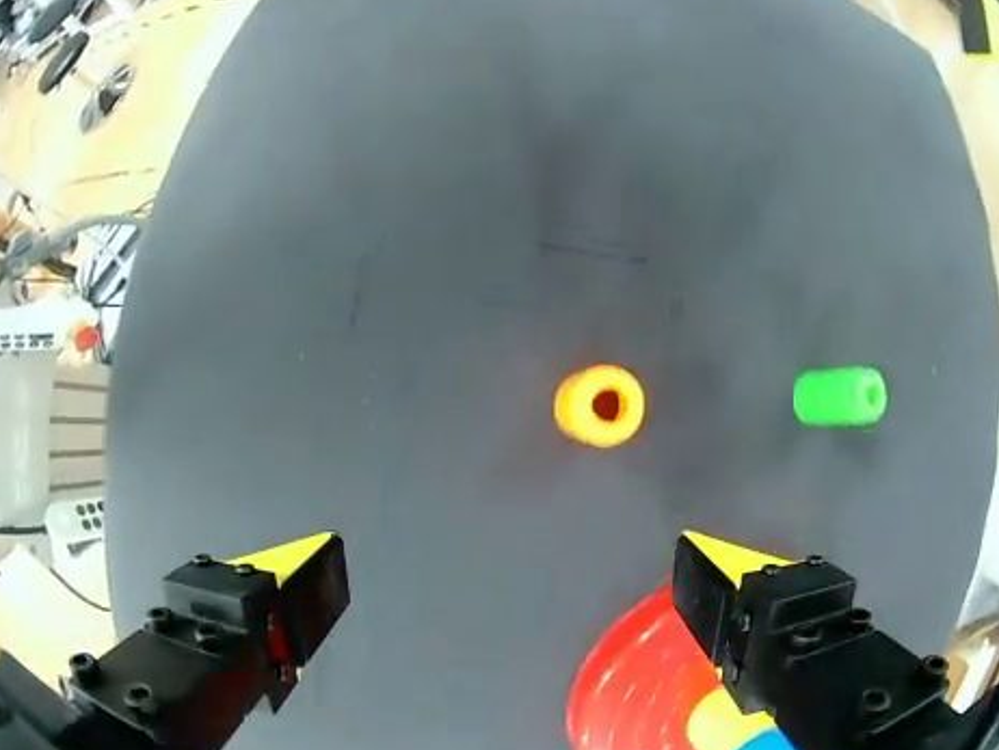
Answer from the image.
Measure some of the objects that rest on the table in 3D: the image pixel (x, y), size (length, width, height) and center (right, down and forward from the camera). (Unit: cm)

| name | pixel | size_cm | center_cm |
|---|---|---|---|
| yellow cylinder | [602, 407] | [3.1, 3.0, 5.3] | [3.9, 1.3, 18.7] |
| green cylinder | [840, 396] | [2.9, 2.3, 5.0] | [16.6, 1.0, 18.1] |

